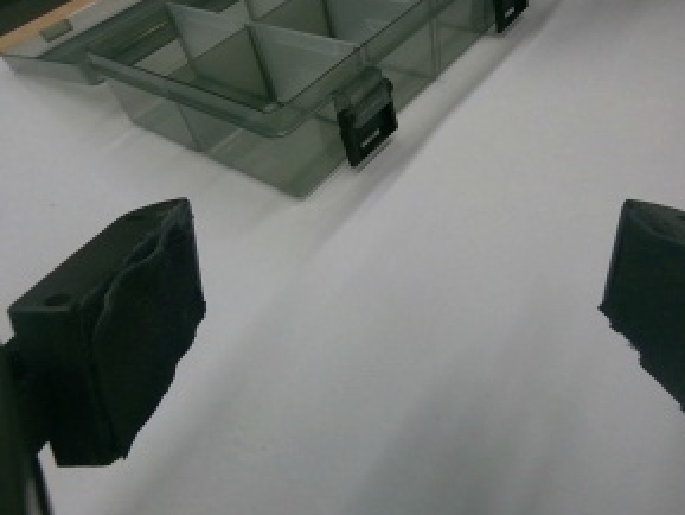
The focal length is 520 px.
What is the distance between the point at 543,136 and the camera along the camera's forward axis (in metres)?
0.20

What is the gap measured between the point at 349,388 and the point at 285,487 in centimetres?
3.1

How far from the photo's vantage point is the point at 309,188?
0.20 m

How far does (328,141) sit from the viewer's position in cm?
19.8

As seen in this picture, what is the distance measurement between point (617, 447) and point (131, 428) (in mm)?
110

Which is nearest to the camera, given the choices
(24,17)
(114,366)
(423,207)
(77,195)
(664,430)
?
(114,366)

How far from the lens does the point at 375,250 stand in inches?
7.11

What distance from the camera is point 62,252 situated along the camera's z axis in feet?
0.70

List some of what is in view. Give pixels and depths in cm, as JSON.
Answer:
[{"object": "box", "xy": [259, 72], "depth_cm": 24.1}]

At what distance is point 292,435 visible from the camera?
0.14 meters

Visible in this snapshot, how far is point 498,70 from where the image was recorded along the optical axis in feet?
0.79

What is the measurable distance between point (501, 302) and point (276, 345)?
7.1 centimetres

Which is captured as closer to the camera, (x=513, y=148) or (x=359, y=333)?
(x=359, y=333)

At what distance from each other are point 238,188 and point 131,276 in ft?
0.47

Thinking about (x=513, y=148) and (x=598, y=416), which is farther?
(x=513, y=148)

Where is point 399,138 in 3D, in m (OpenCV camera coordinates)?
(0.025, -0.051, 0.221)

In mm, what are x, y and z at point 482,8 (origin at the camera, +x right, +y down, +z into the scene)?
(69, -123, 248)

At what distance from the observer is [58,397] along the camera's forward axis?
0.07m
